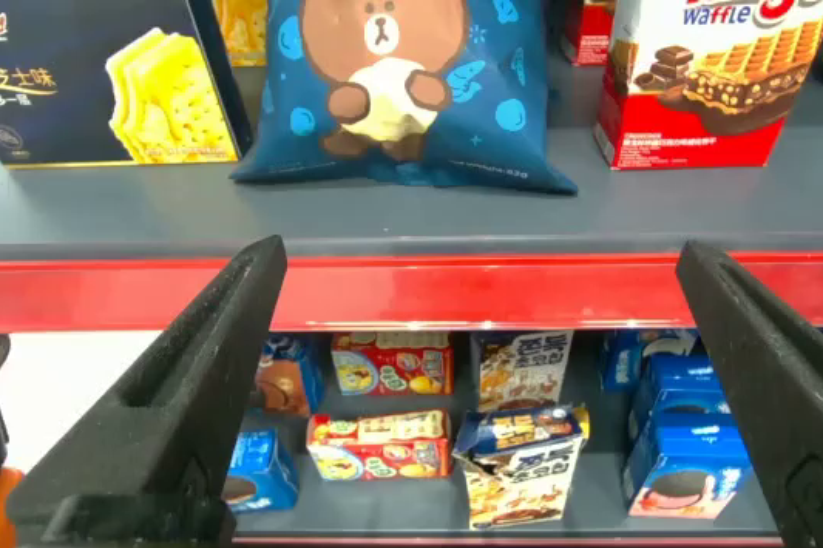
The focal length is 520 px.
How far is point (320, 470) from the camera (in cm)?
55.5
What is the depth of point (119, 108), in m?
0.306
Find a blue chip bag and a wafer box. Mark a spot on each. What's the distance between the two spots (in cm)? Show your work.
Blue chip bag: at (405, 91), depth ≈ 25.2 cm
Wafer box: at (711, 56), depth ≈ 27.3 cm
Gap in the image plane ≈ 16.2 cm
Depth gap = 27.3 - 25.2 = 2.1 cm
Distance = √(gap in the image plane² + depth gap²) = √(16.2² + 2.1²) = 16.3 cm
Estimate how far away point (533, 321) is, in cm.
27.3
